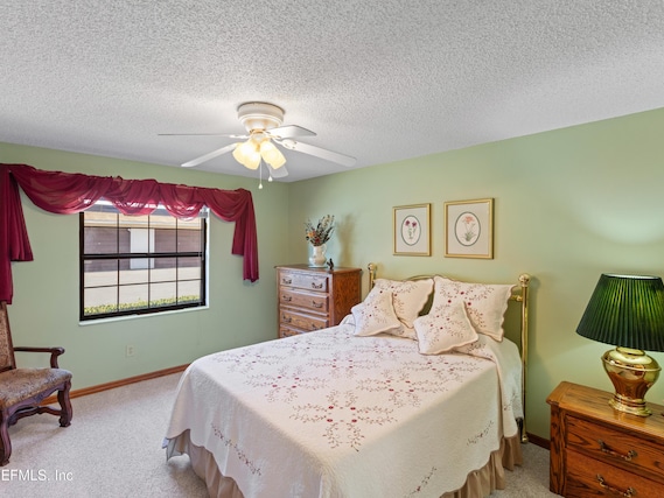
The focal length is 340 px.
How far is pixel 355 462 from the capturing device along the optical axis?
4.51 feet

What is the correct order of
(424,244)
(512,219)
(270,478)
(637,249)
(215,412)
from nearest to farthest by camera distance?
(270,478)
(215,412)
(637,249)
(512,219)
(424,244)

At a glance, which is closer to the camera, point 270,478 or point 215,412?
point 270,478

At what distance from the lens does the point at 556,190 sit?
2.62m

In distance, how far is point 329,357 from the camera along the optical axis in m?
2.42

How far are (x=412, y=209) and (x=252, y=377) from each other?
224 cm

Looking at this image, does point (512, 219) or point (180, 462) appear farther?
point (512, 219)

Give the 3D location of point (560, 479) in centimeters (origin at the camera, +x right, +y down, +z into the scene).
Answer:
(137, 139, 214)

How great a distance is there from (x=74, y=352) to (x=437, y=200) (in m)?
3.81

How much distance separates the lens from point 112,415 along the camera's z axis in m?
2.91

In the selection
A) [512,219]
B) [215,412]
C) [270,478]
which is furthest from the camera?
[512,219]

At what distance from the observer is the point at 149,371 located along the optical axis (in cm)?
373

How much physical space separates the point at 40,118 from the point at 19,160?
3.25 ft

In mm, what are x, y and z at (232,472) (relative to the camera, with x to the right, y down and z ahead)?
(-502, 1130, 1718)

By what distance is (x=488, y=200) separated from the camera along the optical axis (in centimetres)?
295

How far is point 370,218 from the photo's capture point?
389 centimetres

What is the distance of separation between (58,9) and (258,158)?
3.63 ft

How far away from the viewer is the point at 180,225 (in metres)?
4.07

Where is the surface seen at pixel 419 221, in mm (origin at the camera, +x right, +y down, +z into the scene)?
(854, -275, 3427)

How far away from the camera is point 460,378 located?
6.86 ft

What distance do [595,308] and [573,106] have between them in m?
1.24

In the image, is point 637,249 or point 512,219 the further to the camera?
point 512,219

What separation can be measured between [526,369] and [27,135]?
4.41 m
